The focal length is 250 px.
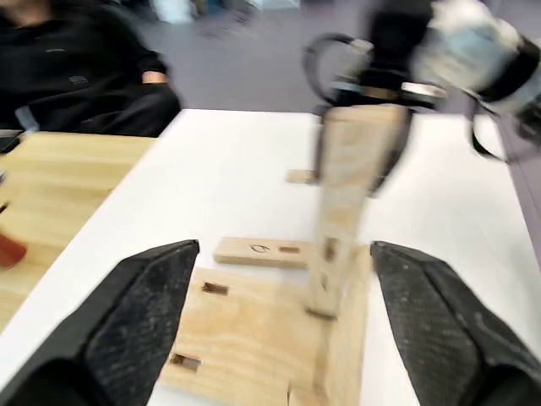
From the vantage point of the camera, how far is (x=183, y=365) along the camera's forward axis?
0.908 ft

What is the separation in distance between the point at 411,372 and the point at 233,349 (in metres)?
0.247

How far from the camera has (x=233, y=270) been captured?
1.204ft

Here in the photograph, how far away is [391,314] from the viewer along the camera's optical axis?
84mm

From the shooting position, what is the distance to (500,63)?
22.5 centimetres

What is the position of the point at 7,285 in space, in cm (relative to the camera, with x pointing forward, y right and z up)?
(41.3, -44.5, -10.2)

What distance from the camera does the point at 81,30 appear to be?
826mm

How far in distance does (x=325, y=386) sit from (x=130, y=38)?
3.767 ft

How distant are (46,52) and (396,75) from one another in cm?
110.1

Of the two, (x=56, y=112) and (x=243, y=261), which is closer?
(x=243, y=261)

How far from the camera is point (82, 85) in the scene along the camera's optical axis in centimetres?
82.3

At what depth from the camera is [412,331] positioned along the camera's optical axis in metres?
0.071

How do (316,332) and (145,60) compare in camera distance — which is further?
(145,60)

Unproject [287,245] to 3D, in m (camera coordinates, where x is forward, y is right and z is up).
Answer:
(0.369, 0.013, -0.033)

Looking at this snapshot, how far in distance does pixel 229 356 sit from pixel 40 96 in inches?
40.15

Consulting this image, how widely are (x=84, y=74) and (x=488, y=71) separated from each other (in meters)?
1.069

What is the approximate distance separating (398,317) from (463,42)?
25.1 cm

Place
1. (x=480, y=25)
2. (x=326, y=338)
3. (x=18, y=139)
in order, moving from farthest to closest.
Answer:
(x=18, y=139) → (x=326, y=338) → (x=480, y=25)

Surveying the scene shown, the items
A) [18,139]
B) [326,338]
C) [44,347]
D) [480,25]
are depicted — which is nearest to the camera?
[44,347]

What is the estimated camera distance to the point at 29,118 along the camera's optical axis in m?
0.798

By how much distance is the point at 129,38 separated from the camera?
2.869 ft

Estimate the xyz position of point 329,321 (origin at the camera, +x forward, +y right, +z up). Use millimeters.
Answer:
(297, 58, -114)

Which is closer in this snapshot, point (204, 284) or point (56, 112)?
point (204, 284)
